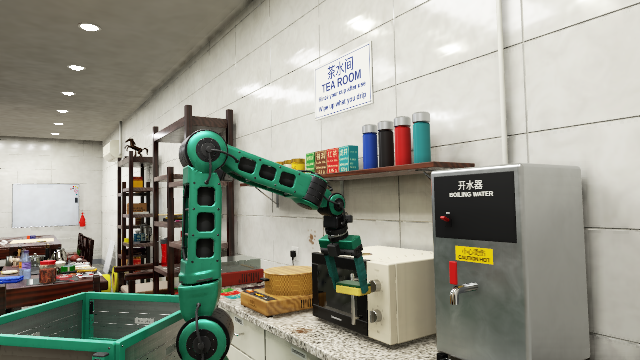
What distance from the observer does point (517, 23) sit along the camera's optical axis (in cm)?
144.6

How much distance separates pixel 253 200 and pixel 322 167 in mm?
1104

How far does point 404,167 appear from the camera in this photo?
1.56 meters

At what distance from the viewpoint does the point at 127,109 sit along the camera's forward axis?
6.75 meters

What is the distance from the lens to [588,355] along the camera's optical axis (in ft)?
3.94

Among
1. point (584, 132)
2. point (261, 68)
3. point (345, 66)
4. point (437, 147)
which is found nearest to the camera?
point (584, 132)

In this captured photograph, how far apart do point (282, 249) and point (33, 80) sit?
421.0 centimetres

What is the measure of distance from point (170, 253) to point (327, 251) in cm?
260.8

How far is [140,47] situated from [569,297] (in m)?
4.09

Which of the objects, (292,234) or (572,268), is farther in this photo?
(292,234)

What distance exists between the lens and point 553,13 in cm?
134.6

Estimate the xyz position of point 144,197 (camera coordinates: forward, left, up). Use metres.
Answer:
(6.198, 2.499, -0.249)

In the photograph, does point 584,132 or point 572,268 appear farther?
point 584,132

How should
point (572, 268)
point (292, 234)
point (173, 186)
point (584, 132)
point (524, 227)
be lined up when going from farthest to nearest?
1. point (173, 186)
2. point (292, 234)
3. point (584, 132)
4. point (572, 268)
5. point (524, 227)

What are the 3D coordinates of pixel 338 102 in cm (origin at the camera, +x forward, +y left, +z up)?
(227.3, -9.7, 40.5)

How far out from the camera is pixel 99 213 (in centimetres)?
985.1

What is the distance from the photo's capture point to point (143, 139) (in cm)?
629.1

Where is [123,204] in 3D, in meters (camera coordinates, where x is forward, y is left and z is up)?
(5.601, 2.529, -0.315)

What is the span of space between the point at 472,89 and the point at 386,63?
506 mm

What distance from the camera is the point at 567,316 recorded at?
115.3 cm

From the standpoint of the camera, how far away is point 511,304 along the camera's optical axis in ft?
3.58

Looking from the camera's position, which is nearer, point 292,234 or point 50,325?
point 50,325

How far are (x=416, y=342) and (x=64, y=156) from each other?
10.07m
